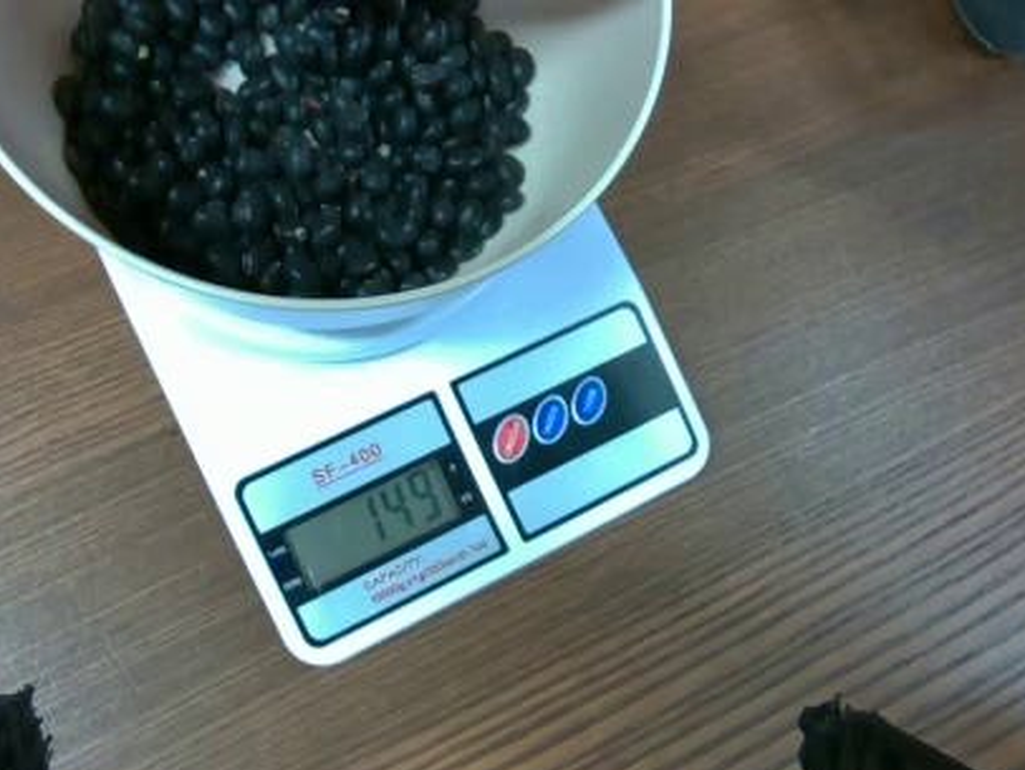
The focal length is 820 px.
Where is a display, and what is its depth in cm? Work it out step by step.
Location: (405, 506)
Opposite edges: (299, 563), (449, 483)
Size in pixels = √((449 - 299)² + (563 - 483)²) = 170 px
Real size ≈ 5.2 cm
Depth = focal length · real size / size in pixels = 820 · 5.2 / 170 = 25.1 cm
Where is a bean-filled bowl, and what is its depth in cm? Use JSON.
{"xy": [316, 155], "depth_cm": 23.5}
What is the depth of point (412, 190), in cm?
23.4
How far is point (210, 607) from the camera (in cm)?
26.1
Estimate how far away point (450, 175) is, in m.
0.238
